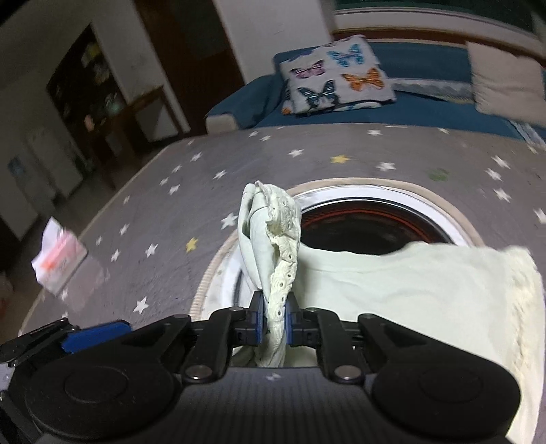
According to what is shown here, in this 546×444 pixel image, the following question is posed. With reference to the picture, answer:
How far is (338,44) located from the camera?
1211 mm

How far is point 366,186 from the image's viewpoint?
316 mm

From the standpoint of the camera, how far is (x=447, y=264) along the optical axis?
0.201 meters

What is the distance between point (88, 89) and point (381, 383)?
4274 mm

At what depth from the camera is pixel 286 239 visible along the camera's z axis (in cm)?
14.6

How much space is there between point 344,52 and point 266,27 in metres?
0.715

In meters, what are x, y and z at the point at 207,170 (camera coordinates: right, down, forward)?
(-0.127, -0.126, 0.470)

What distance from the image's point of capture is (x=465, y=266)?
0.628 ft

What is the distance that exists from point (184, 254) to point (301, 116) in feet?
4.171

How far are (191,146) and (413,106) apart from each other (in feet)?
4.106

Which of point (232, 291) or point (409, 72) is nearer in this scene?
point (232, 291)

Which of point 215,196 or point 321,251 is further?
point 215,196

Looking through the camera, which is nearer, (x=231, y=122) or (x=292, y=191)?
(x=292, y=191)

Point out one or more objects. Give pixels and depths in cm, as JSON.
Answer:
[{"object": "white packet", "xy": [57, 259], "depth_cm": 35.2}, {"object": "cloth", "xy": [426, 293], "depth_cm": 19.3}]

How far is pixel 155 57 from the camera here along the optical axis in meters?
1.897

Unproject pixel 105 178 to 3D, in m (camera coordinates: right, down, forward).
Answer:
(-2.052, -0.708, 2.556)

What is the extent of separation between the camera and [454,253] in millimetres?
205

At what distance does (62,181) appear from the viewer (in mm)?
3103
